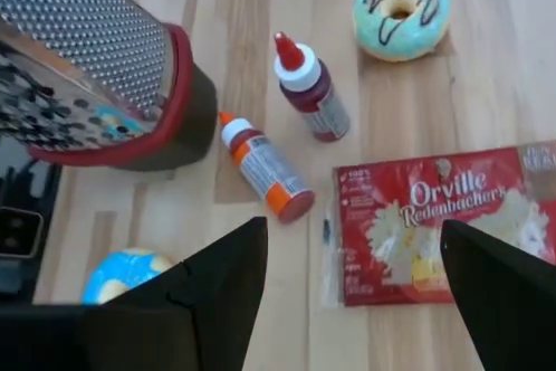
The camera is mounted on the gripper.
Teleop here, how wide is the bottle at [300, 68] so I can set the jaws?
Answer:
33 millimeters
Of the two, the doughnut at [402, 3] and the bottle at [300, 68], which one is farther back?
Answer:
The doughnut
The bottle at [300, 68] from the doughnut at [402, 3], distance?
Answer:
136 millimeters
